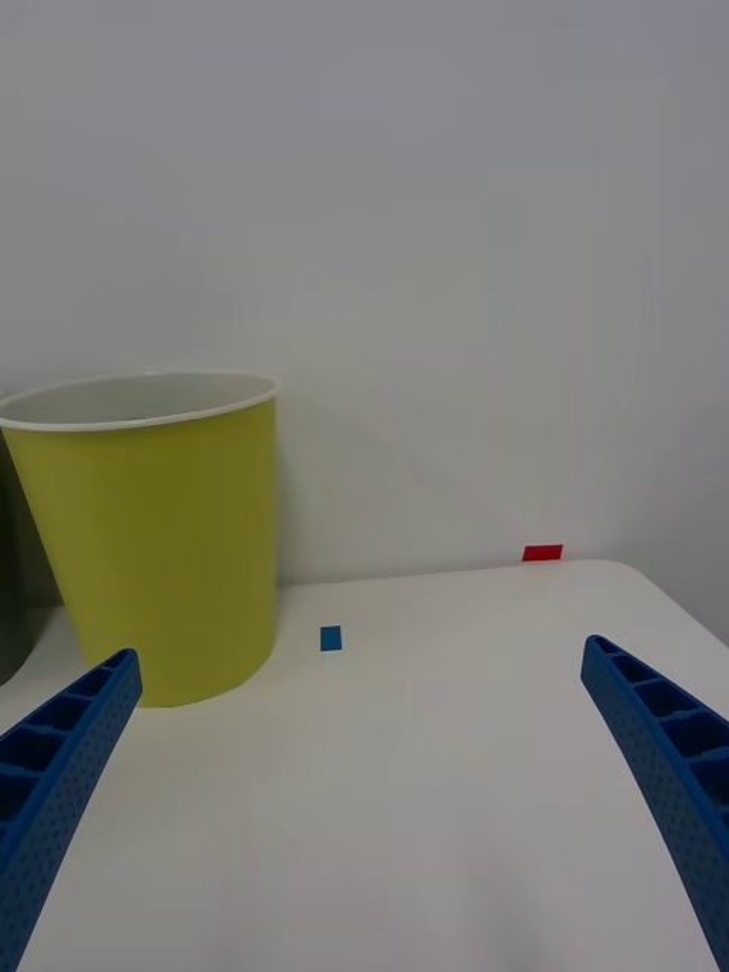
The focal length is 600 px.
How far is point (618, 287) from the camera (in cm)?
55.7
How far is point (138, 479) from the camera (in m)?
0.378
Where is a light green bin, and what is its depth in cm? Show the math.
Pixel: (160, 532)
Edge pixels: (41, 539), (275, 539)
Size in pixels = 275 - 41 = 234 px
Real size ≈ 17.0 cm
Distance = focal length · real size / size in pixels = 600 · 17.0 / 234 = 43.6 cm
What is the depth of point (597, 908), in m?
0.303
